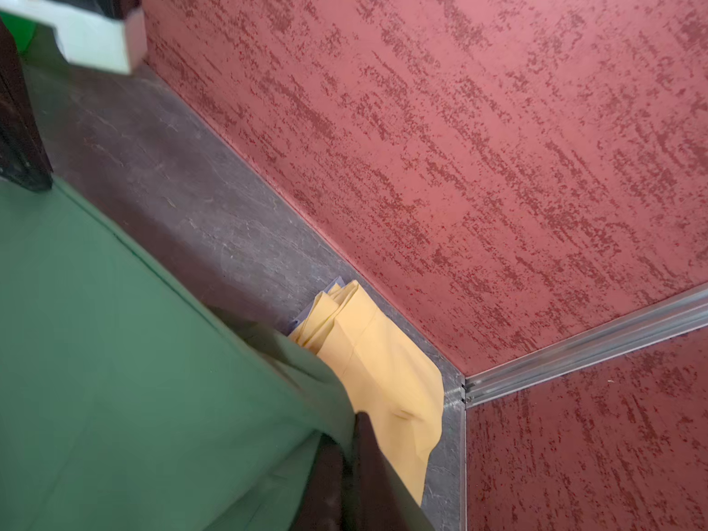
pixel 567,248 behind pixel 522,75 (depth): 91 millimetres.
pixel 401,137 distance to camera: 423 millimetres.
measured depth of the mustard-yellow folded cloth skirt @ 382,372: 361 millimetres.
